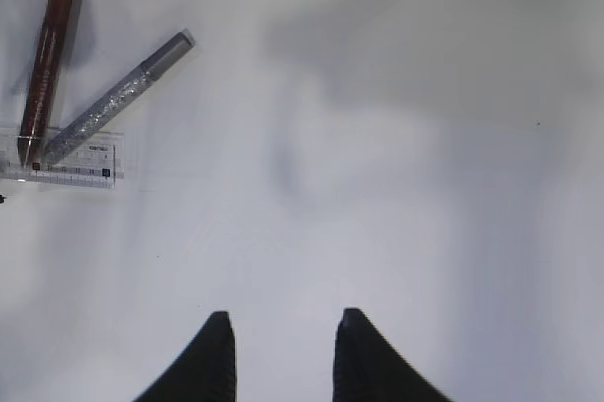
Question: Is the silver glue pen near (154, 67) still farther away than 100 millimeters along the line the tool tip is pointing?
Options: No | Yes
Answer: Yes

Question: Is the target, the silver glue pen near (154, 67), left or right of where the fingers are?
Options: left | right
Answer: left

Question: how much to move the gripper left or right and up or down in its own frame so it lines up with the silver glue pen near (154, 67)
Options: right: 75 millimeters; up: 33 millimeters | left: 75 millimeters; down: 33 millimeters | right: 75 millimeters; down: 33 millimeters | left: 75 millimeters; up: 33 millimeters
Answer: left: 75 millimeters; up: 33 millimeters

